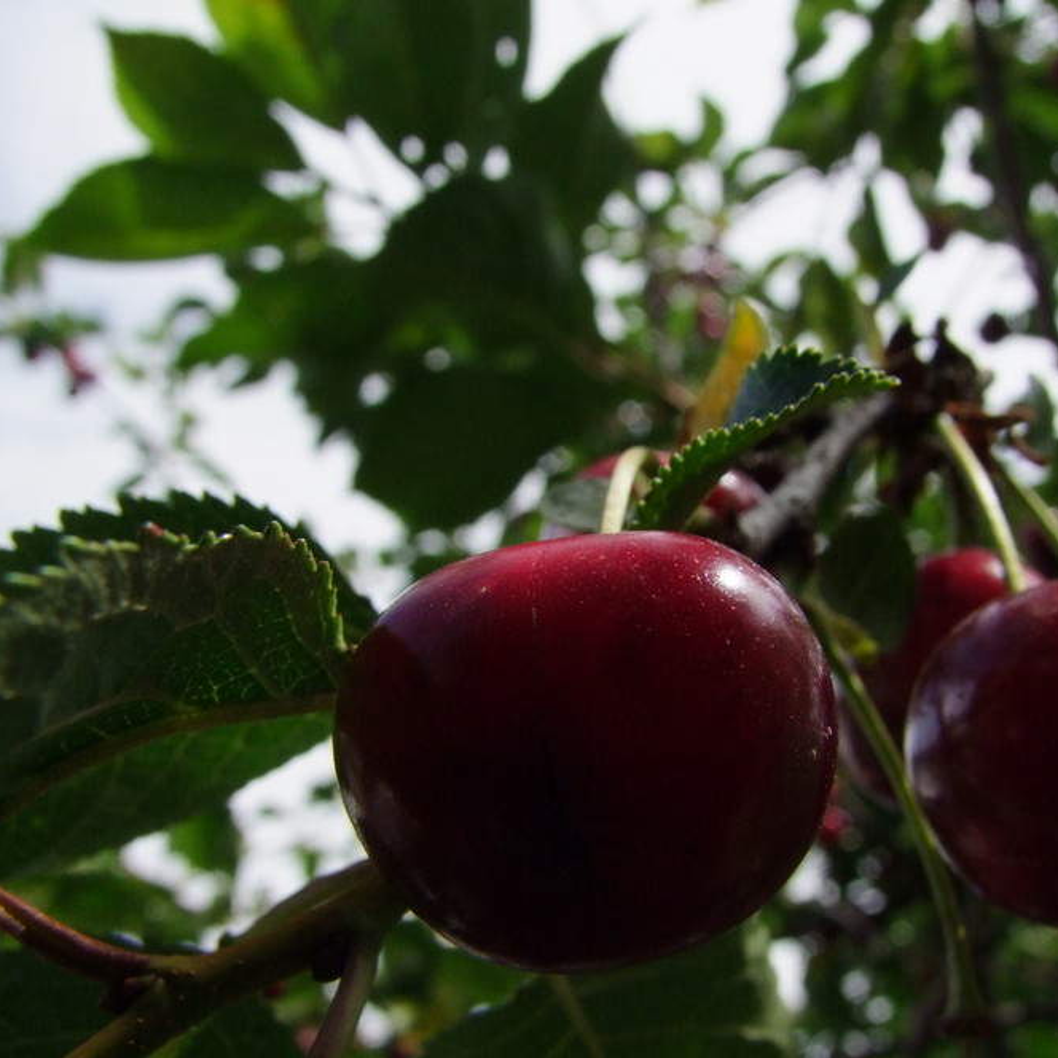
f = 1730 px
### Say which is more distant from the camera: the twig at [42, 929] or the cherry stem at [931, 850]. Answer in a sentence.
In terms of distance to the camera, between the twig at [42, 929] and the cherry stem at [931, 850] the larger belongs to the cherry stem.

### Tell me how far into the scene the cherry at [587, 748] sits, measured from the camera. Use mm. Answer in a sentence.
The estimated depth of the cherry at [587, 748] from the camera is 70 mm.

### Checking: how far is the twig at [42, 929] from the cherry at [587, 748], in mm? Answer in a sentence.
The distance of the twig at [42, 929] from the cherry at [587, 748] is about 24 mm.

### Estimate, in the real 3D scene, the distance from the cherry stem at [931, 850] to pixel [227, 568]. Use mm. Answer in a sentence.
A string stretched from the cherry stem at [931, 850] to pixel [227, 568] would measure 44 mm.

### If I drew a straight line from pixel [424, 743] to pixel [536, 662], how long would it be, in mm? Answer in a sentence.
The real-world distance between pixel [424, 743] and pixel [536, 662] is approximately 6 mm.

